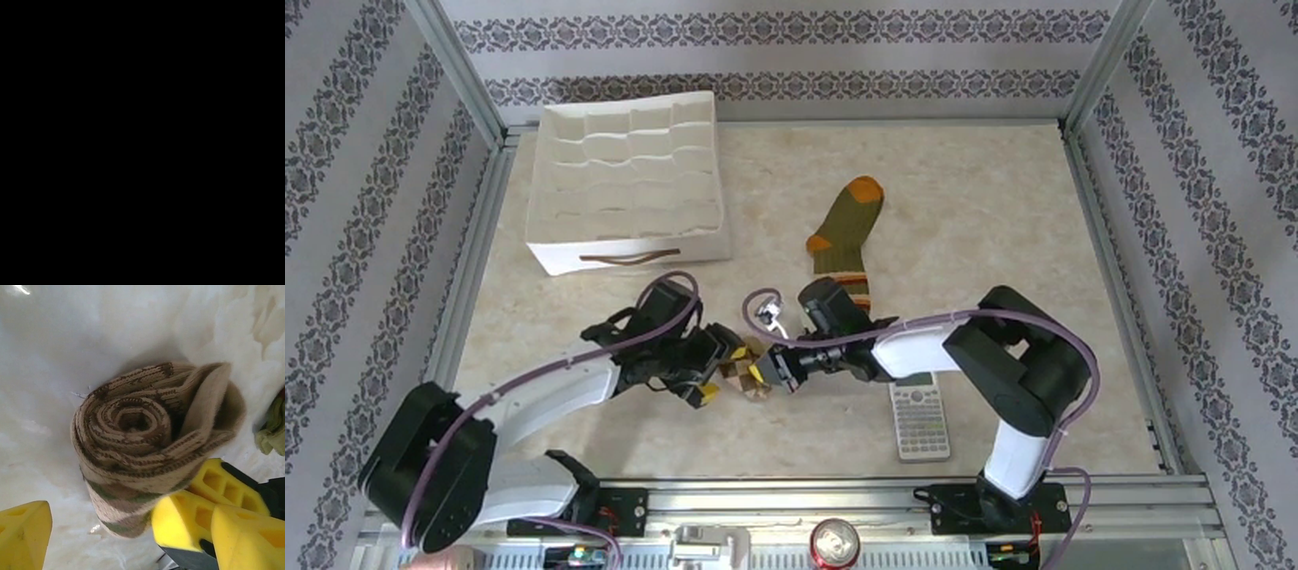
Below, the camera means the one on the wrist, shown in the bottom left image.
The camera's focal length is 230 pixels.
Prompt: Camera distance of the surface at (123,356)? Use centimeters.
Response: 10.3 cm

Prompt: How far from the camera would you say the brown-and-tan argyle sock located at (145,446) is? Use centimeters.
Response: 8.2 cm

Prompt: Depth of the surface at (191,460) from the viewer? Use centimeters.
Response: 8.0 cm

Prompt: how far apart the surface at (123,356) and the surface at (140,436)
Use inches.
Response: 1.6 in

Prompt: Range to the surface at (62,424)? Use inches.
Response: 4.1 in

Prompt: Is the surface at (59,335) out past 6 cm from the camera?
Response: yes

